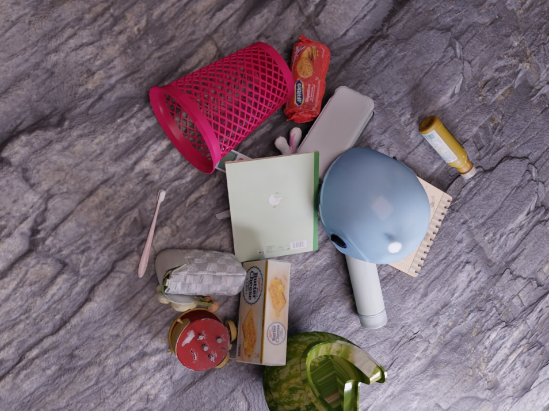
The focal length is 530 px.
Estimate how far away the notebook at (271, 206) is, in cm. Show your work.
Edges: (273, 156), (273, 257)
Actual size across the view ≈ 20.5 cm
Apparent size = 257 - 156 = 101 px
Distance = focal length * actual size / apparent size = 530 * 20.5 / 101 = 107.6 cm
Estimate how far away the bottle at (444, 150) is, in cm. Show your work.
Edges: (423, 119), (472, 176)
Actual size across the view ≈ 18.2 cm
Apparent size = sqrt((472 - 423)^2 + (176 - 119)^2) = 75 px
Distance = focal length * actual size / apparent size = 530 * 18.2 / 75 = 128.6 cm
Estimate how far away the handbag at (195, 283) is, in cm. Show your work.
Edges: (155, 273), (246, 273)
Actual size across the view ≈ 18.1 cm
Apparent size = 246 - 155 = 91 px
Distance = focal length * actual size / apparent size = 530 * 18.1 / 91 = 105.4 cm
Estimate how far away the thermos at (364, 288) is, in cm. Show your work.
Edges: (358, 259), (372, 329)
Actual size across the view ≈ 16.7 cm
Apparent size = sqrt((372 - 358)^2 + (329 - 259)^2) = 71 px
Distance = focal length * actual size / apparent size = 530 * 16.7 / 71 = 124.7 cm
